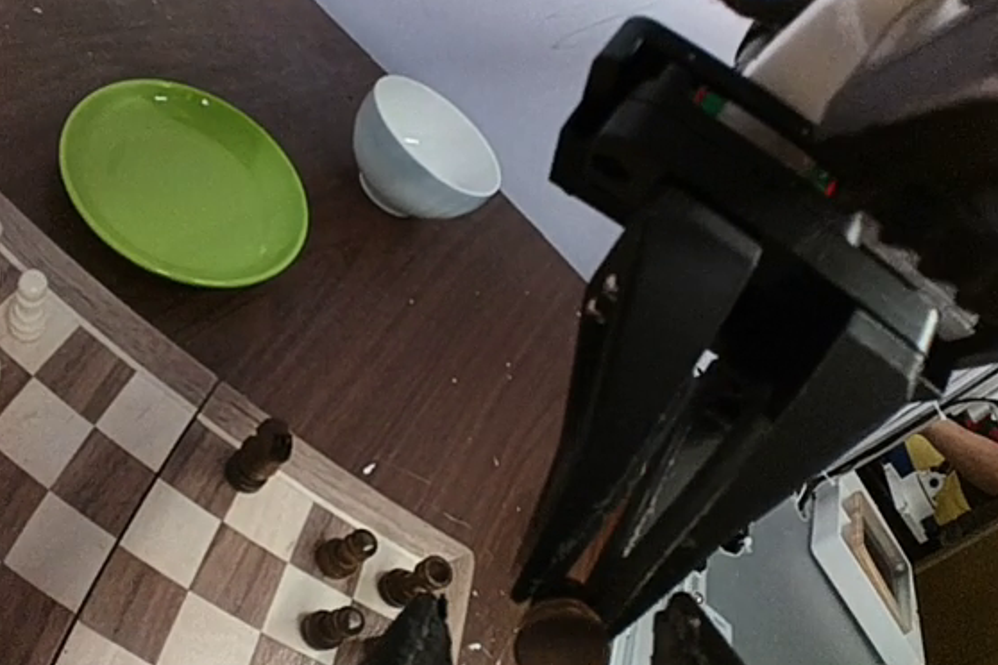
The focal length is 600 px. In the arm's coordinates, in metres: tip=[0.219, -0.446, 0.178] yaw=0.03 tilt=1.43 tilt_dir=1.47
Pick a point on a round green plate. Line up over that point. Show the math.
Round green plate: at (176, 176)
Spot straight below the gripper: (554, 620)
Error right in the picture ≈ -0.147 m
Error up in the picture ≈ 0.226 m
Picture right, in the arm's axes = (cos(yaw), sin(yaw)) = (cos(0.03), sin(0.03)) = (1.000, 0.030)
Picture up, in the arm's axes = (-sin(yaw), cos(yaw)) = (-0.030, 1.000)
Move = error right × picture right + error up × picture up = -0.147 × (1.000, 0.030) + 0.226 × (-0.030, 1.000) = (-0.154, 0.222) m
Goal = tip + move = (0.219, -0.446) + (-0.154, 0.222) = (0.065, -0.224) m
Length of the move = √((-0.154)² + 0.222²) = 0.270 m
Lined up before moving (within 0.02 m)? 0.270 ≥ 0.02, so no
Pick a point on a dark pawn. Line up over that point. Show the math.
Dark pawn: at (267, 451)
Spot straight below the gripper: (554, 620)
Error right in the picture ≈ -0.037 m
Error up in the picture ≈ 0.078 m
Picture right, in the arm's axes = (cos(yaw), sin(yaw)) = (cos(0.03), sin(0.03)) = (1.000, 0.030)
Picture up, in the arm's axes = (-sin(yaw), cos(yaw)) = (-0.030, 1.000)
Move = error right × picture right + error up × picture up = -0.037 × (1.000, 0.030) + 0.078 × (-0.030, 1.000) = (-0.039, 0.077) m
Goal = tip + move = (0.219, -0.446) + (-0.039, 0.077) = (0.180, -0.369) m
Length of the move = √((-0.039)² + 0.077²) = 0.086 m
Lined up before moving (within 0.02 m)? 0.086 ≥ 0.02, so no
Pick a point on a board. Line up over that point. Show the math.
Board: at (131, 587)
Spot straight below the gripper: (554, 620)
Error right in the picture ≈ -0.057 m
Error up in the picture ≈ 0.022 m
Picture right, in the arm's axes = (cos(yaw), sin(yaw)) = (cos(0.03), sin(0.03)) = (1.000, 0.030)
Picture up, in the arm's axes = (-sin(yaw), cos(yaw)) = (-0.030, 1.000)
Move = error right × picture right + error up × picture up = -0.057 × (1.000, 0.030) + 0.022 × (-0.030, 1.000) = (-0.058, 0.020) m
Goal = tip + move = (0.219, -0.446) + (-0.058, 0.020) = (0.161, -0.426) m
Length of the move = √((-0.058)² + 0.020²) = 0.061 m
Lined up before moving (within 0.02 m)? 0.061 ≥ 0.02, so no
